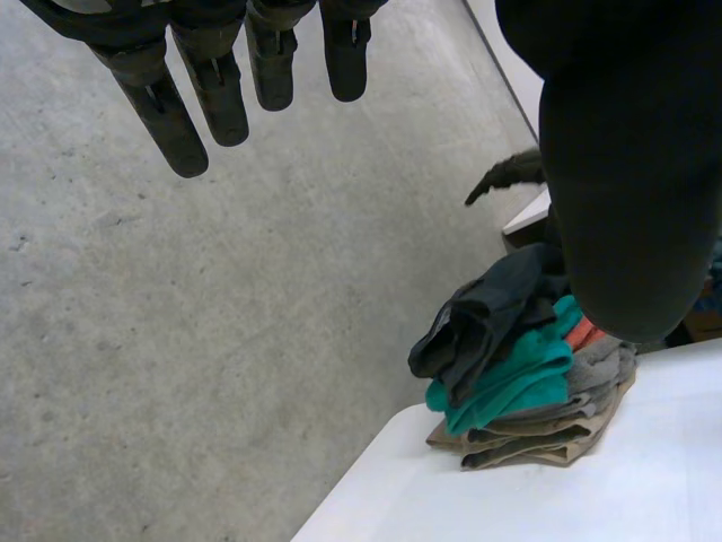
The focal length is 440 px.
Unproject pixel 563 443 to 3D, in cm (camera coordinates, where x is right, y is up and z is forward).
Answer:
(23.6, -19.7, 51.5)

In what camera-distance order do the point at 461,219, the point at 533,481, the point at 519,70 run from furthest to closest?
1. the point at 519,70
2. the point at 461,219
3. the point at 533,481

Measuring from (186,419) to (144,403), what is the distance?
0.064m

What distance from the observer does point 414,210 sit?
1302mm

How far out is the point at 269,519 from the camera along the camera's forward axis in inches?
26.72

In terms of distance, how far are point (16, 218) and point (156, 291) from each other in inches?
7.83

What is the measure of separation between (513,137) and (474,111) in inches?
14.91

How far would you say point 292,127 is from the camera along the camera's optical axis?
1051 millimetres

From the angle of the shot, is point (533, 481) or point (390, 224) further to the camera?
point (390, 224)

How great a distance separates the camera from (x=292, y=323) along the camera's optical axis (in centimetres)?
84.3

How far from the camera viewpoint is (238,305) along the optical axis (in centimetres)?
77.4

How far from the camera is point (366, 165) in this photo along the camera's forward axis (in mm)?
1206

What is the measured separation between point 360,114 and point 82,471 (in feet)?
3.522

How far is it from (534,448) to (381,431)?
15.89 inches

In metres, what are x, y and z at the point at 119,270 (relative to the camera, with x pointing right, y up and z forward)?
(-0.359, 0.007, 0.650)

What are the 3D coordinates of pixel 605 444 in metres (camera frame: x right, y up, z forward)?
(0.285, -0.199, 0.515)

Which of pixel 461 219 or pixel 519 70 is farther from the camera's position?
pixel 519 70

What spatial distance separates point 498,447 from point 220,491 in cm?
40.1

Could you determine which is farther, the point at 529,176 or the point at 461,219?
the point at 461,219

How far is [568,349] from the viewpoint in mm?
510

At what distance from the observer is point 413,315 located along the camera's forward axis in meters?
1.123

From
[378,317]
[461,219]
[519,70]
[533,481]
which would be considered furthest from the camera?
[519,70]

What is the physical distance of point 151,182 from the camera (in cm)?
73.8
